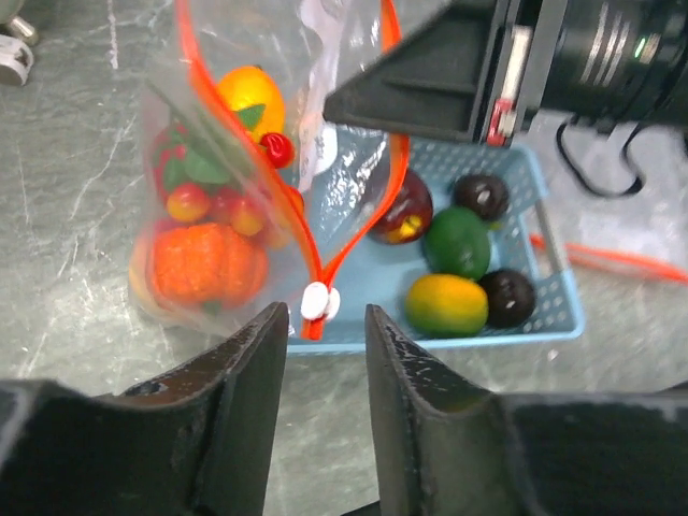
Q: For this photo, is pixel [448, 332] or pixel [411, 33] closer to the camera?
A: Closer: pixel [411, 33]
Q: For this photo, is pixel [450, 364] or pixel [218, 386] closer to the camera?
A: Closer: pixel [218, 386]
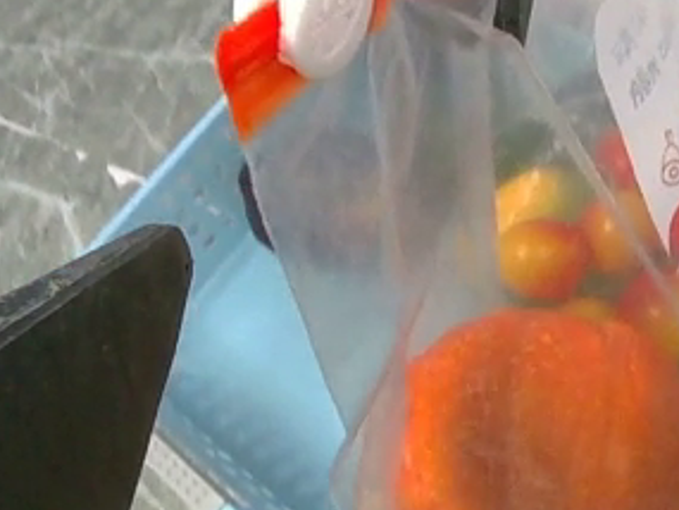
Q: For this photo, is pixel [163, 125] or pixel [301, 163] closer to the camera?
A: Closer: pixel [301, 163]
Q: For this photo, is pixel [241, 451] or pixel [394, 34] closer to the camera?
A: Closer: pixel [394, 34]
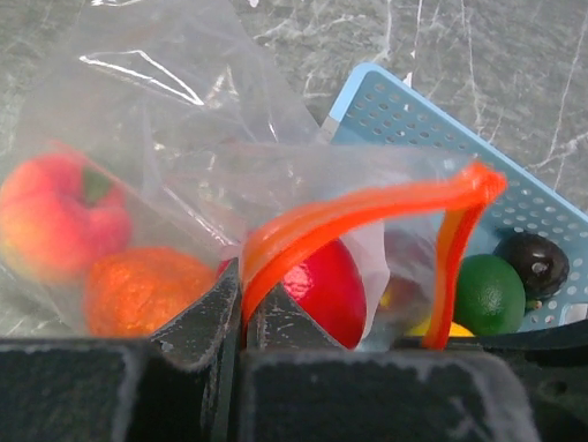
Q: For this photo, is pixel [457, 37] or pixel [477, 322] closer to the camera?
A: Closer: pixel [477, 322]
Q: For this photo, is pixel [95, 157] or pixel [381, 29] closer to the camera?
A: Closer: pixel [95, 157]
